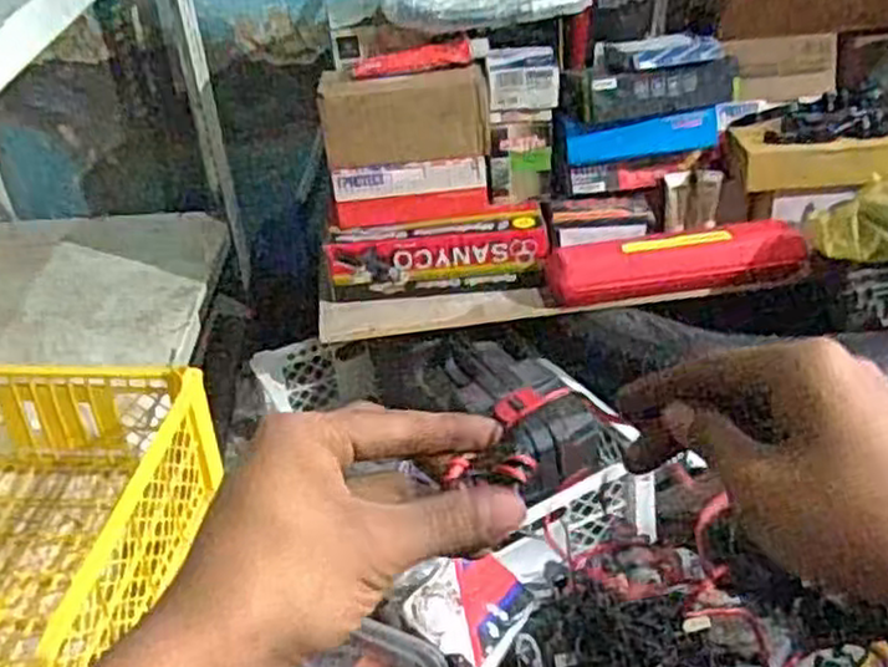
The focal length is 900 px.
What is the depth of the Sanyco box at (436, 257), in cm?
108.9
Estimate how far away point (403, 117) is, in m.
1.006
